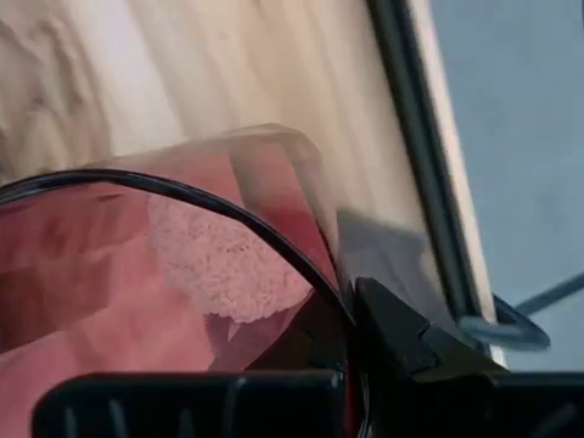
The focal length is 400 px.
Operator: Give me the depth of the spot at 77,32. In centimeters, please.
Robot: 22.0 centimeters
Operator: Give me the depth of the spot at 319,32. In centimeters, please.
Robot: 24.5 centimeters
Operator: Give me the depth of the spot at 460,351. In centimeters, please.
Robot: 6.3 centimeters
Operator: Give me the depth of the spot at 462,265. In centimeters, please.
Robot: 29.7 centimeters
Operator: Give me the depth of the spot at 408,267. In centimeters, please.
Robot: 29.9 centimeters
